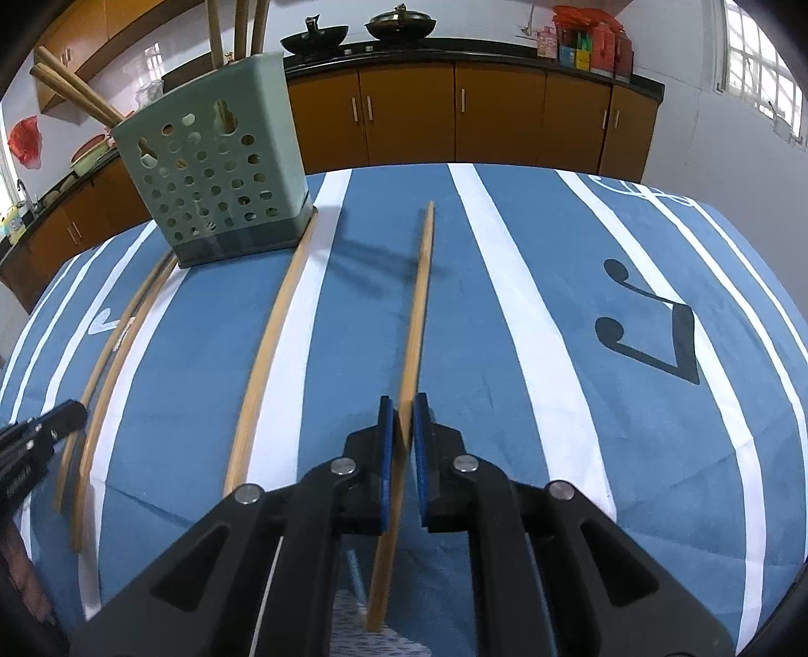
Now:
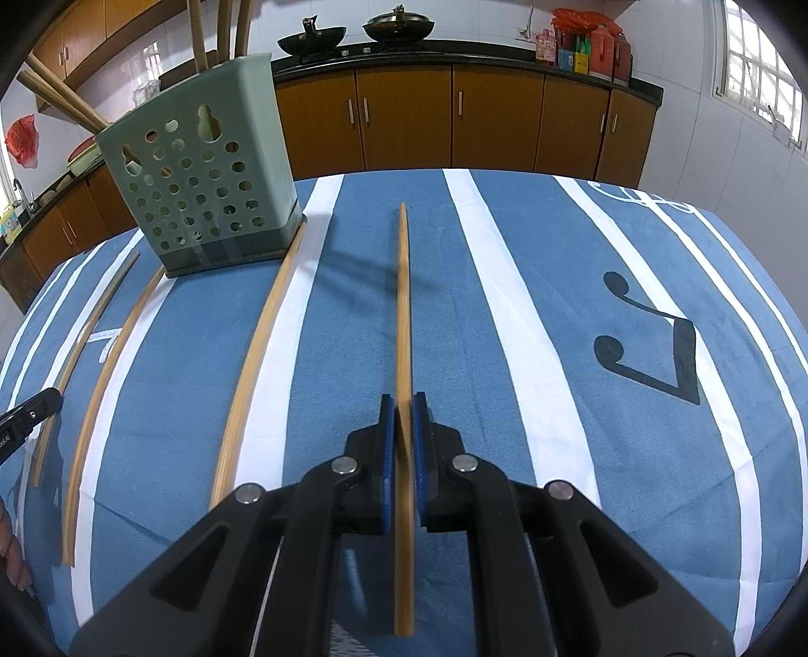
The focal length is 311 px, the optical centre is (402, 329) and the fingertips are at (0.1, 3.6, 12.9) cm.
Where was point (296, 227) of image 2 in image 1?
[307, 218]
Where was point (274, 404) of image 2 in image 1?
[290, 382]
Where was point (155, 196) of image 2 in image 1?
[170, 187]
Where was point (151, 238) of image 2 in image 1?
[165, 229]
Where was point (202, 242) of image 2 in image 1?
[216, 232]
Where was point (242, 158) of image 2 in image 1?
[257, 151]
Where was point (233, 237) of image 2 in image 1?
[246, 227]
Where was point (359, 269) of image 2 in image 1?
[370, 256]
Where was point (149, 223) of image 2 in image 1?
[163, 214]
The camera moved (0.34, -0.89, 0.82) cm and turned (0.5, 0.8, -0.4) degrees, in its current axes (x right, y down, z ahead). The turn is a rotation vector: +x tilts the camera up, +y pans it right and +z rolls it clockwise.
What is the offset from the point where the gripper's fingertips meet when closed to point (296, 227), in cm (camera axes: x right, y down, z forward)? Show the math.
Match in image 1: (307, 218)
Lens distortion: small
Without the rotation = (307, 218) rotated by (-0.5, -0.8, 0.4) degrees = (303, 220)
Parallax in x = 303 - 296 = 7 px, too small to triangulate
Depth: about 21.7 cm
Right of the camera: about -8.0 cm
Down from the camera: about -7.7 cm
Offset = (right, down, depth) - fingertips = (-8.0, -7.7, 21.7) - (0.1, 3.6, 12.9) = (-8.1, -11.3, 8.8) cm
If I closed now, would that point be between the fingertips? no
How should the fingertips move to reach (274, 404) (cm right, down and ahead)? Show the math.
Match in image 1: (290, 382)
Lens distortion: too large to triangulate
Depth: about 13.5 cm
Right of the camera: about -6.0 cm
Down from the camera: about 3.5 cm
Offset = (right, down, depth) - fingertips = (-6.0, 3.5, 13.5) - (0.1, 3.6, 12.9) = (-6.1, -0.1, 0.6) cm
If I closed now, would that point be between the fingertips? no
